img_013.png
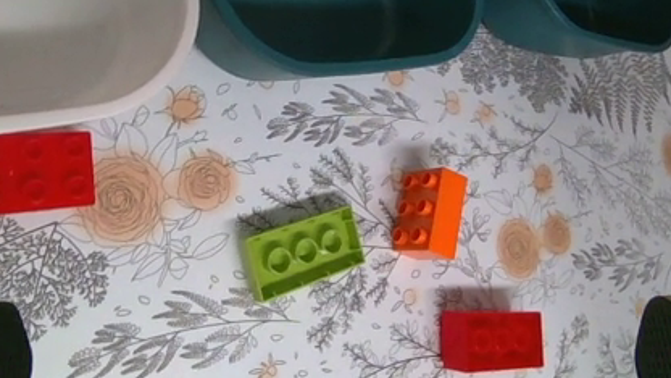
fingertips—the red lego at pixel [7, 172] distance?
Roughly 197 millimeters.
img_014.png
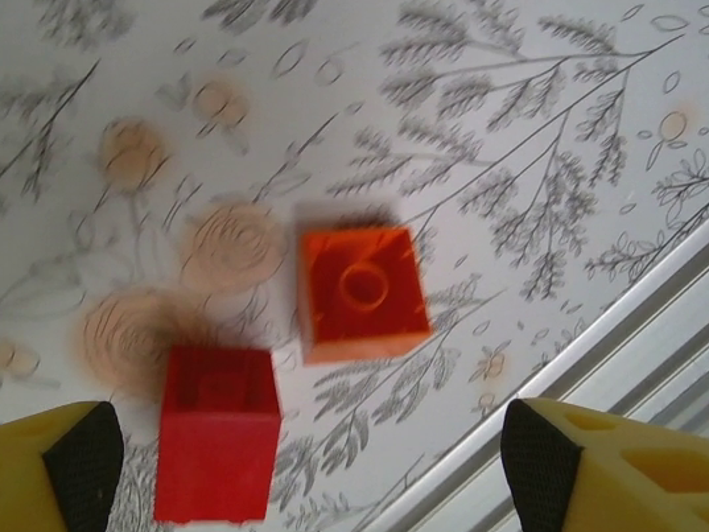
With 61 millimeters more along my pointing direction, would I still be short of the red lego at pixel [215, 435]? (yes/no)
No
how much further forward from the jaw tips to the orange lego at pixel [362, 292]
Around 50 millimeters to go.
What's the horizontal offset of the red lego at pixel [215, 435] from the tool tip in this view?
Roughly 25 millimeters left.
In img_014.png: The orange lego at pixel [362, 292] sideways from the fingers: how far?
Maybe 14 millimeters right.
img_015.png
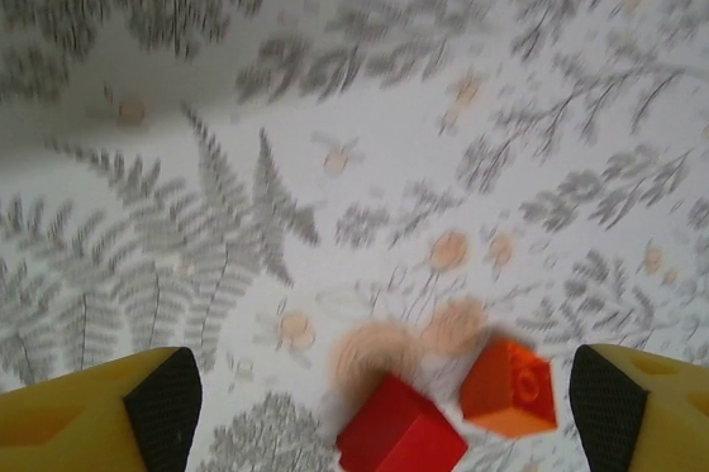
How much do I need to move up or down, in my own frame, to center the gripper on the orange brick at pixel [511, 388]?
Jog 97 millimeters down.
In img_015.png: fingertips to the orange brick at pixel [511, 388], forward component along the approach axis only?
82 millimeters along the approach axis.
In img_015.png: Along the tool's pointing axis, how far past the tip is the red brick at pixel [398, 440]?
That'd be 57 millimeters.
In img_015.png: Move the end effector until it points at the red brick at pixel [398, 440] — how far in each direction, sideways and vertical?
Roughly 6 millimeters right and 97 millimeters down.
